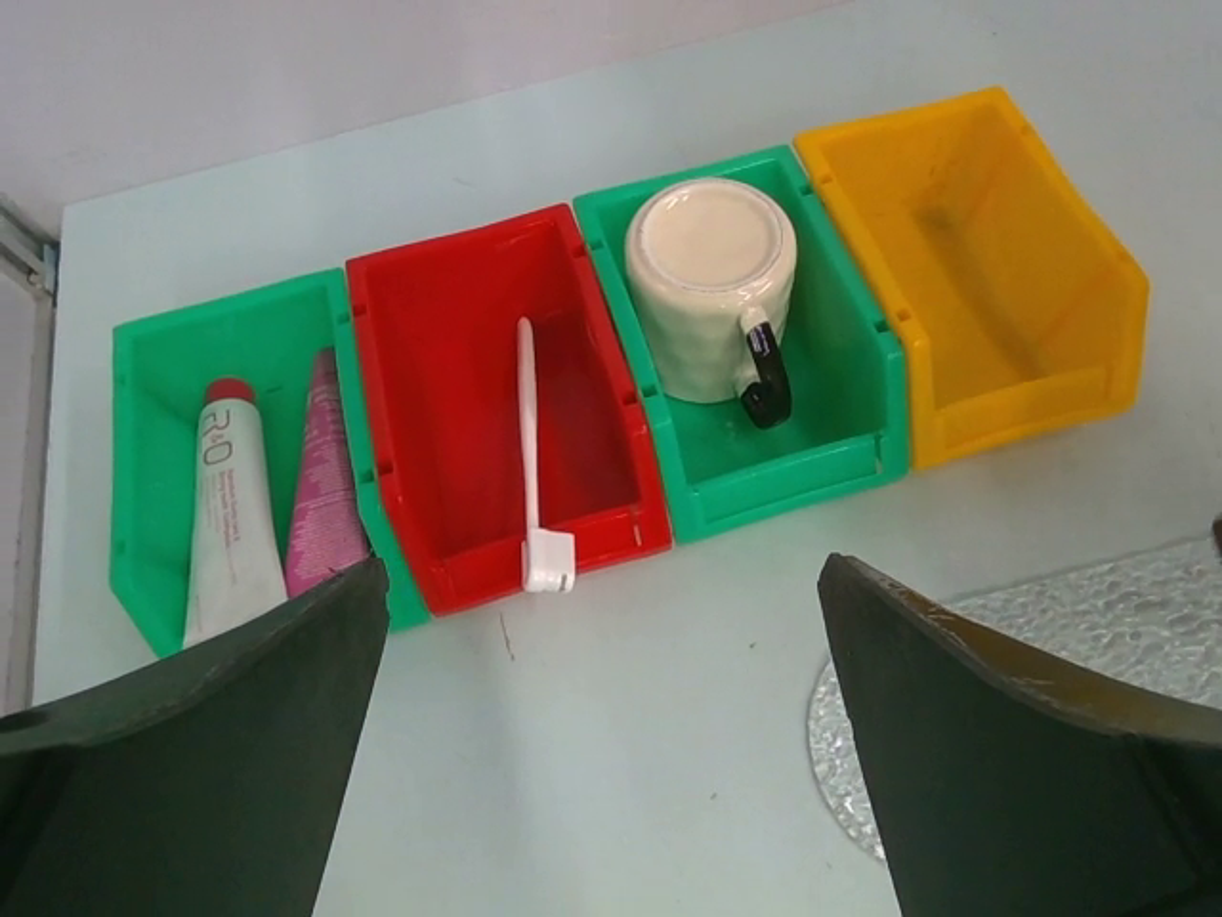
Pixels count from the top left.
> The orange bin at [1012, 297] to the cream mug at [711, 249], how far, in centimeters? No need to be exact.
It's about 19 centimeters.
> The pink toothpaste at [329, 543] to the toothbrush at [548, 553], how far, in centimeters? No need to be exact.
It's about 11 centimeters.
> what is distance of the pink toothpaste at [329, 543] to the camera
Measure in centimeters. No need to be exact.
It's about 36 centimeters away.
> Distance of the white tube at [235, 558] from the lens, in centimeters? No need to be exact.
It's about 36 centimeters away.
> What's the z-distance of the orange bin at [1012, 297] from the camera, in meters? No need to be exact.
It's about 0.43 meters away.
